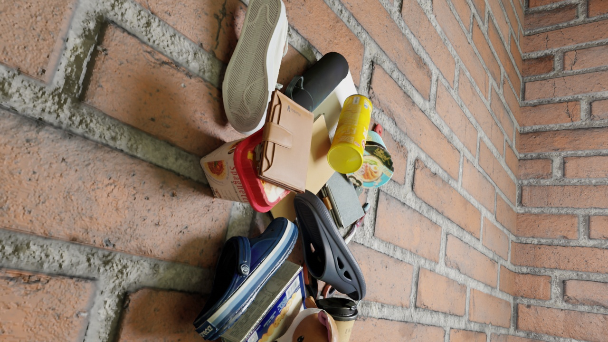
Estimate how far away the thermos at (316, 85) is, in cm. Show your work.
Opposite edges: (295, 102), (342, 55)
Physical size parallel to the image plane ≈ 13.2 cm
Size in pixels = sqrt((342 - 295)^2 + (102 - 55)^2) = 66 px
Focal length ≈ 440 px
Depth = focal length * physical size / size in pixels = 440 * 13.2 / 66 = 88.0 cm
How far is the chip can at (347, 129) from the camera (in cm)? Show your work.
Opposite edges: (364, 95), (340, 173)
Physical size parallel to the image plane ≈ 17.3 cm
Size in pixels = sqrt((364 - 340)^2 + (173 - 95)^2) = 82 px
Depth = focal length * physical size / size in pixels = 440 * 17.3 / 82 = 92.8 cm
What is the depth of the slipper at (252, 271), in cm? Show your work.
Opposite edges: (286, 218), (197, 332)
Physical size parallel to the image plane ≈ 23.5 cm
Size in pixels = sqrt((286 - 197)^2 + (332 - 218)^2) = 145 px
Depth = focal length * physical size / size in pixels = 440 * 23.5 / 145 = 71.3 cm
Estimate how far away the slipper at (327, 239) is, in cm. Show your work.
Opposite edges: (297, 193), (357, 301)
Physical size parallel to the image plane ≈ 24.3 cm
Size in pixels = sqrt((357 - 297)^2 + (301 - 193)^2) = 124 px
Depth = focal length * physical size / size in pixels = 440 * 24.3 / 124 = 86.2 cm
